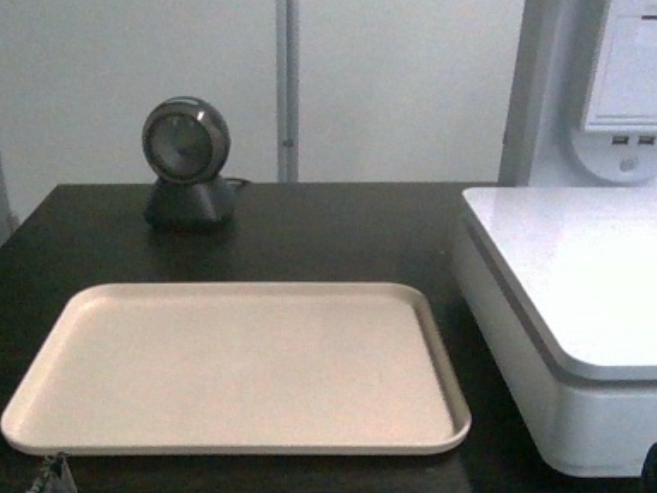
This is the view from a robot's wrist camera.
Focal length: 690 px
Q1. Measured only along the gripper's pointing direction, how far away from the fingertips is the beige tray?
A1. About 354 mm, forward only.

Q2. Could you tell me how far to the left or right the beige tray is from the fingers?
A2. Around 114 mm to the left.

